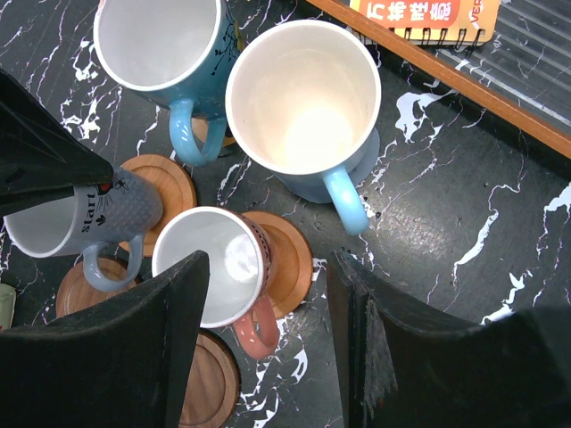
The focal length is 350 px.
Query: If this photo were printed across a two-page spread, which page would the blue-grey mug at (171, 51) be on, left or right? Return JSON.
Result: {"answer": "left"}
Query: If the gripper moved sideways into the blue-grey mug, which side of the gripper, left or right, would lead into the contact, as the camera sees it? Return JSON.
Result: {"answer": "left"}
